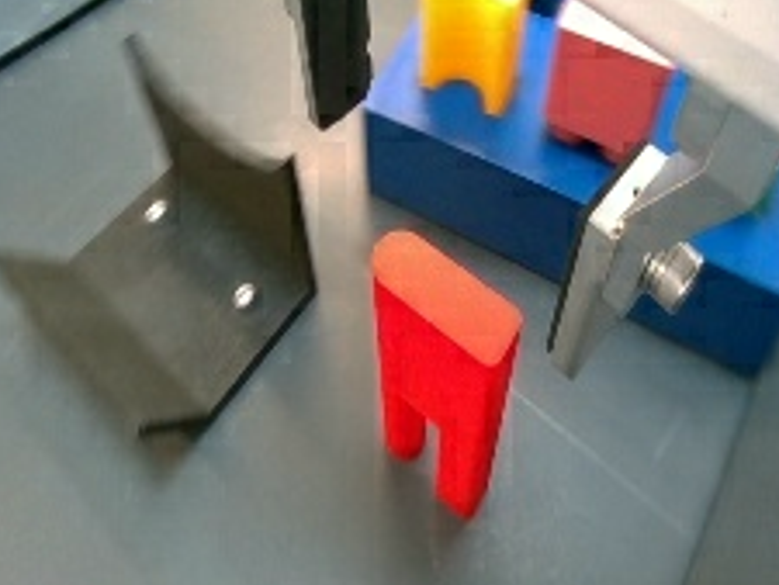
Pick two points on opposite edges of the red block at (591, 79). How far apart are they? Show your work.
True size ≈ 4.8 cm
Endpoints: (554, 63), (655, 107)
Size in the image = √((655 - 554)² + (107 - 63)²) = 110 px
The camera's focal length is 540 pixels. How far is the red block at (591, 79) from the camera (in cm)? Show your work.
Depth = focal length × true size / size in the image = 540 × 4.8 / 110 = 23.6 cm
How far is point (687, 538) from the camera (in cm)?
24.1
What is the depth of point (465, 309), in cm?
17.2
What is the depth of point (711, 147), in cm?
8.8
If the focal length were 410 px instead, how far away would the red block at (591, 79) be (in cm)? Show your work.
Depth = focal length × true size / size in the image = 410 × 4.8 / 110 = 17.9 cm
